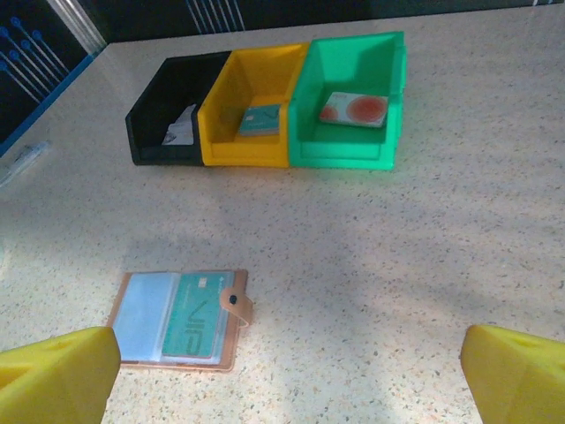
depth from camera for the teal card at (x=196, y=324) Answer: approx. 0.351 metres
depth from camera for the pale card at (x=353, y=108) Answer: approx. 0.462 metres
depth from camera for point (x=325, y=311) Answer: approx. 0.335 metres
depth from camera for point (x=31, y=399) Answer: approx. 0.064 metres
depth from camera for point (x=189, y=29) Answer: approx. 0.754 metres
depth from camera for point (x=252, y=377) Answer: approx. 0.318 metres
